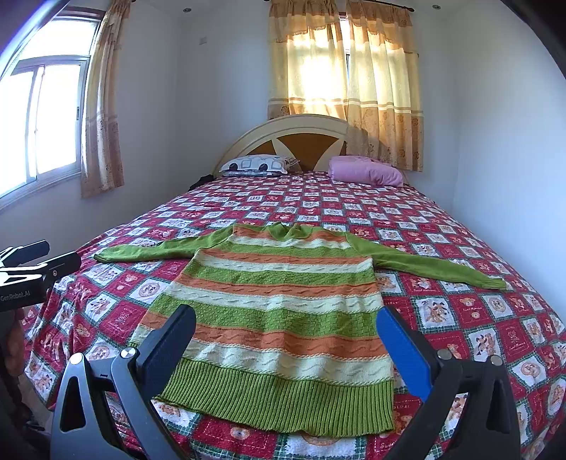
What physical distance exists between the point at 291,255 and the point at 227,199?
690 mm

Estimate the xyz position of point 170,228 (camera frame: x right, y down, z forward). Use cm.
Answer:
(-41.4, -5.5, 70.4)

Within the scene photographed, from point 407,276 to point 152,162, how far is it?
225.7cm

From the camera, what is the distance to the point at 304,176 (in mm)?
1673

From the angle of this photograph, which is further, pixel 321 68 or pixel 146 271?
pixel 321 68

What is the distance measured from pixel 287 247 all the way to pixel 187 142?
2.216m

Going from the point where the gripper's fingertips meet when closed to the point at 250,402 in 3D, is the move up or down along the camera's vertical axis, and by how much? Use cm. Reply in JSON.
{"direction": "down", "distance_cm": 14.5}

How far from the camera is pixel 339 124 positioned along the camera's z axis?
1690 mm

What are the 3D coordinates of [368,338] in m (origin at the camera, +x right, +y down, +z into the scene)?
(0.117, 0.134, 0.270)

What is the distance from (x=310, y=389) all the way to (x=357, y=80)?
83.75 inches

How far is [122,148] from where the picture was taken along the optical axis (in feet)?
4.410

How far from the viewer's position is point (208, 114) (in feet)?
6.288

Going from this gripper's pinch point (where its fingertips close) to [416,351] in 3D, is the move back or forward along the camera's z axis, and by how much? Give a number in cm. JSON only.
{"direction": "back", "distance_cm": 6.2}

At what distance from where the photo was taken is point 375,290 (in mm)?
352

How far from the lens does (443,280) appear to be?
15.06 inches

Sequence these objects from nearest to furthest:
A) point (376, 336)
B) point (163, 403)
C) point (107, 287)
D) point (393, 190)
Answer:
point (163, 403) < point (376, 336) < point (107, 287) < point (393, 190)

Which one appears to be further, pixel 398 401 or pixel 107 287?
pixel 107 287

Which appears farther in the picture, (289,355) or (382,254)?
(382,254)

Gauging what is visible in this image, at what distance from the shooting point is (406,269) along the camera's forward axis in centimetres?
42.1

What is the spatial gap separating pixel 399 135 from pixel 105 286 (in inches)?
86.16

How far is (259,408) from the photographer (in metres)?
0.191

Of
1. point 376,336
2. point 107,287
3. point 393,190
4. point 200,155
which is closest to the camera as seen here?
point 376,336

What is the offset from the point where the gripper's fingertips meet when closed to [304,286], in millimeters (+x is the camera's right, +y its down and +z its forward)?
(32, 40, 252)

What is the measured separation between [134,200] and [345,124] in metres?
2.030

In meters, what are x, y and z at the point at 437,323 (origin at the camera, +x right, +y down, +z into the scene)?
(0.253, 0.132, 0.279)

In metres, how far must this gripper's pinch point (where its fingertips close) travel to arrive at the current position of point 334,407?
0.171

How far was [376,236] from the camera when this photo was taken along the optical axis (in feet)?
2.025
